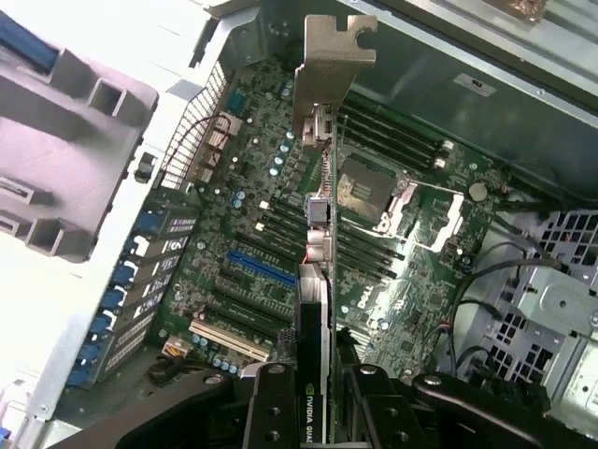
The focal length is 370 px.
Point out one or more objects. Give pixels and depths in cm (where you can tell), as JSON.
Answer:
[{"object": "processor socket", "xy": [361, 187], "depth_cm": 38.4}, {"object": "silvery end bracket", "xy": [326, 65]}, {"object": "gpu", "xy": [319, 282], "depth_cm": 13.9}]

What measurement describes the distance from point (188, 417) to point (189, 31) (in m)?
0.243

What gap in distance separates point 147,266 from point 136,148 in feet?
0.567

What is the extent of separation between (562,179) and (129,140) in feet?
1.479

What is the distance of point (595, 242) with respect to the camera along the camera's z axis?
33.3 cm

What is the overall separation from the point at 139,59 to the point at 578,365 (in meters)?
0.520

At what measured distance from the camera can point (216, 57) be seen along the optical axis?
24.6cm

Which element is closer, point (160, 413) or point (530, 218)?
point (160, 413)

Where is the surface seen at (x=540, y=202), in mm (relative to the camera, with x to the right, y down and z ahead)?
(273, -30, 410)

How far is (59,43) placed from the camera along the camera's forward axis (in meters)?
0.392

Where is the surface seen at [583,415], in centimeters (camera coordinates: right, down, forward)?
(24.7, 16.2, 31.6)

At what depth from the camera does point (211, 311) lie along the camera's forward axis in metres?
0.378

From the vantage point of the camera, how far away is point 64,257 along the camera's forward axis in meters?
0.376

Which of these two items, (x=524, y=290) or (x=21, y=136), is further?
(x=21, y=136)

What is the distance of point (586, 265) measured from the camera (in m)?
0.331

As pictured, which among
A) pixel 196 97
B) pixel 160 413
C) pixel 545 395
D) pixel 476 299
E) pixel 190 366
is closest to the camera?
pixel 160 413

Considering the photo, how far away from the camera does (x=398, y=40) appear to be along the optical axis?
0.250 meters

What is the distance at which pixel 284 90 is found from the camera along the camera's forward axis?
0.376 metres
